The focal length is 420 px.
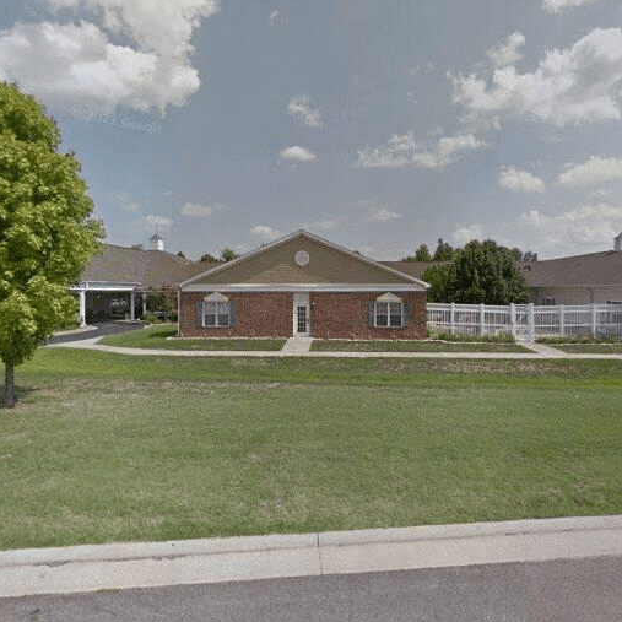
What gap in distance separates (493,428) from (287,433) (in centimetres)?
331

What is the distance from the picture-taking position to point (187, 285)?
21.3 m

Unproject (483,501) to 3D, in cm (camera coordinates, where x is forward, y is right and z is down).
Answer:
(438, 182, 198)

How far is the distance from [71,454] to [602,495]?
6461mm

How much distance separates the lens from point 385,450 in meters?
5.81

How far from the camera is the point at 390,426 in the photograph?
22.6ft

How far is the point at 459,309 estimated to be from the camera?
69.3ft

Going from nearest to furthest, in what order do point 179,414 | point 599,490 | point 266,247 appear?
point 599,490
point 179,414
point 266,247

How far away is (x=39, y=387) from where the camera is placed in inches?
401

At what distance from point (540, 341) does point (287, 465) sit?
58.8ft

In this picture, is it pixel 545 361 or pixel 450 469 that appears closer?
pixel 450 469

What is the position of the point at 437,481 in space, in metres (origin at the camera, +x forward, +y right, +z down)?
(4.85, 1.47, 1.96)

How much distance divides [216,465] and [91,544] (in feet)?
5.75

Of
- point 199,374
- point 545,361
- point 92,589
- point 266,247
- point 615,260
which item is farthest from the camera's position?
point 615,260

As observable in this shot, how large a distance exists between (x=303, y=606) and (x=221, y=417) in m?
4.66

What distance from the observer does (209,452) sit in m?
5.83

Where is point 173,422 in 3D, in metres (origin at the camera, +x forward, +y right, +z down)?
(7.21, -2.30, 1.87)

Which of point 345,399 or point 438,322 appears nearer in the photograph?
point 345,399

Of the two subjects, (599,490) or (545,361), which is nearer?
(599,490)

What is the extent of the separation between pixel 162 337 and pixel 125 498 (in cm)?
1716

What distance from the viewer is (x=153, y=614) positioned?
9.96 feet

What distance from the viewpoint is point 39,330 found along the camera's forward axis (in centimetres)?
810

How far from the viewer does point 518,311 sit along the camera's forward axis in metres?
20.3
